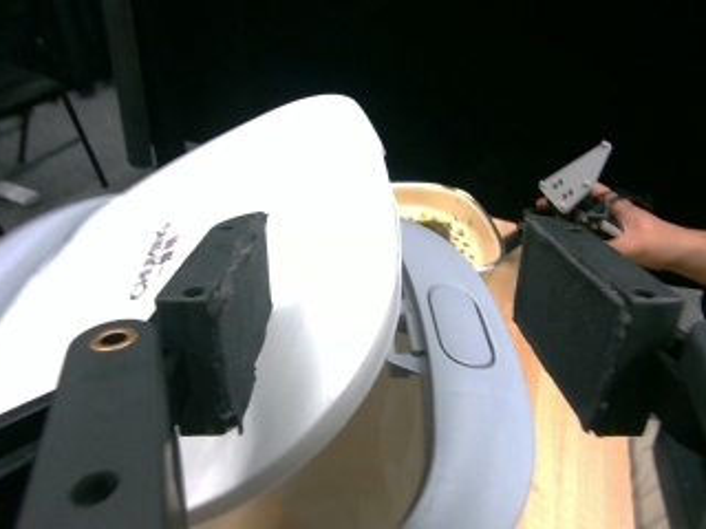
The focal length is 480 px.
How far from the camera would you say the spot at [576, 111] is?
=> 0.721 m from the camera.
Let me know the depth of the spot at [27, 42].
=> Its depth is about 1.633 m.
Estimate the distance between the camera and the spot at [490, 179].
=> Around 0.869 m.
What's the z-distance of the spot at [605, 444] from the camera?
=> The camera is 0.423 m from the spot at [605, 444].
